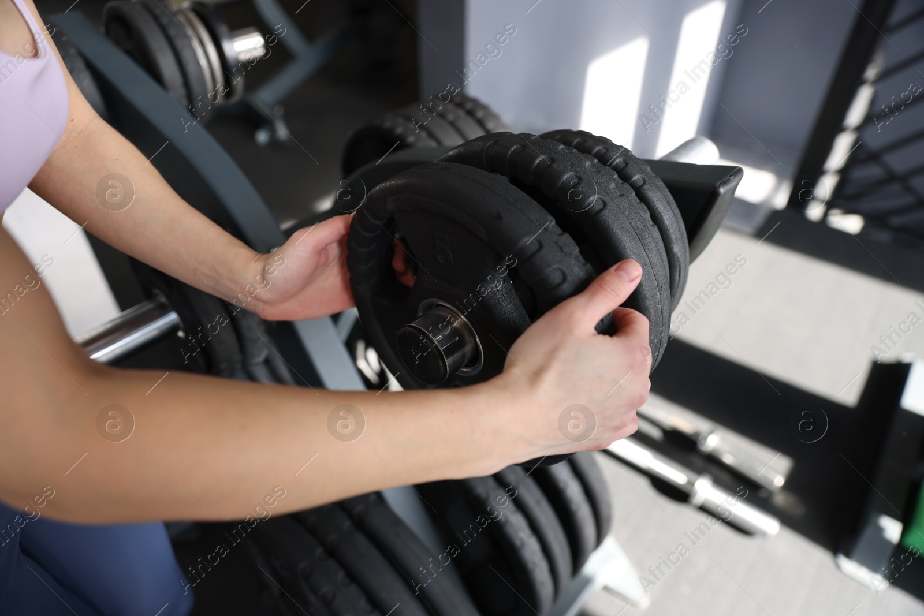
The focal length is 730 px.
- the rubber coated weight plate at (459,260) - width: 19.0 centimetres
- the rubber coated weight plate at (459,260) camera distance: 57.8 centimetres
